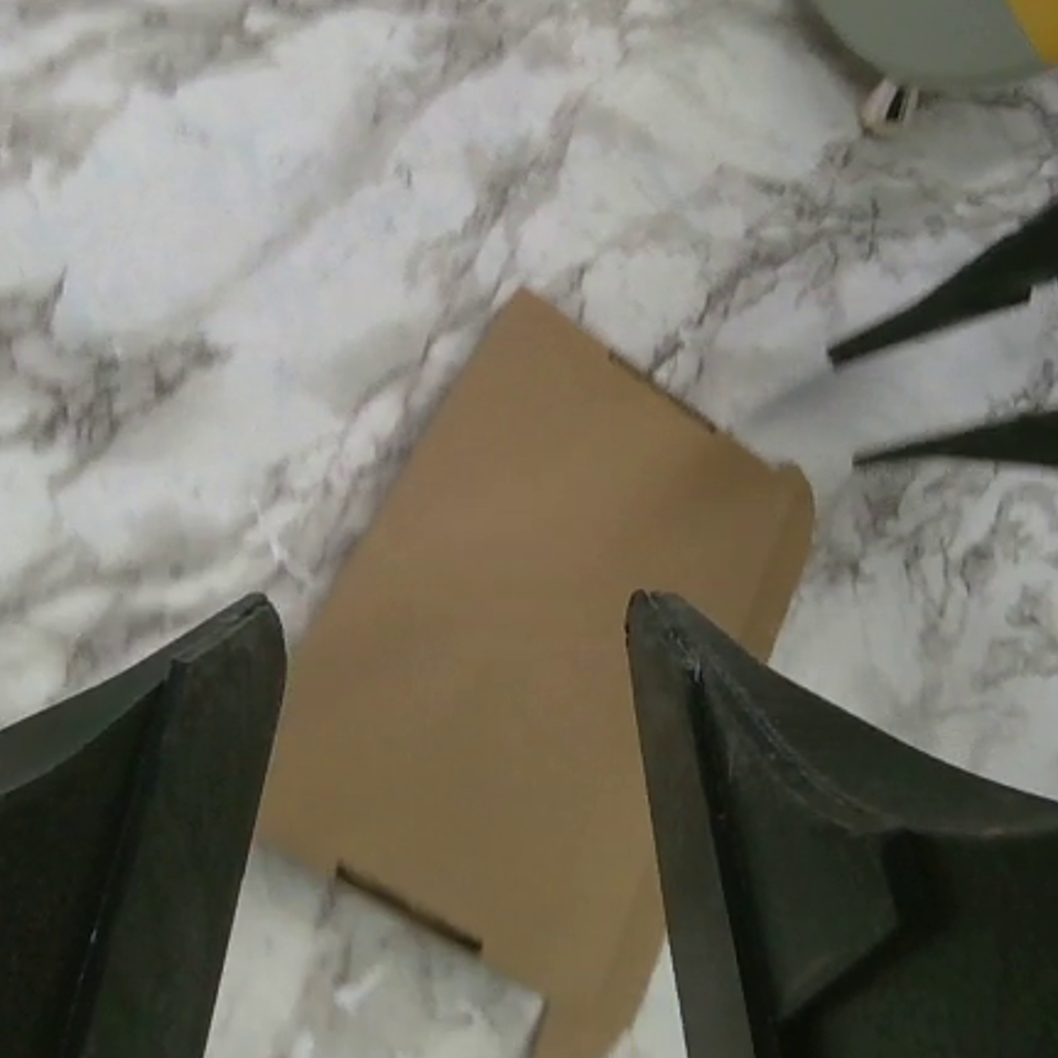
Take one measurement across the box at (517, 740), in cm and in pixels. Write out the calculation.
True size ≈ 19.6 cm
Endpoints: (416, 913), (706, 423)
Size in the image = √((706 − 416)² + (913 − 423)²) = 569 px
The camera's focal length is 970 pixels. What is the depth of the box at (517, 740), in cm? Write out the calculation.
Depth = focal length × true size / size in the image = 970 × 19.6 / 569 = 33.4 cm
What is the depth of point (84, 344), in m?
0.310
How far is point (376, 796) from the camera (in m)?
0.285
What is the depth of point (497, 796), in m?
0.299
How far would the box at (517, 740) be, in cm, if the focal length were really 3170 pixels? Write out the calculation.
Depth = focal length × true size / size in the image = 3170 × 19.6 / 569 = 109.2 cm
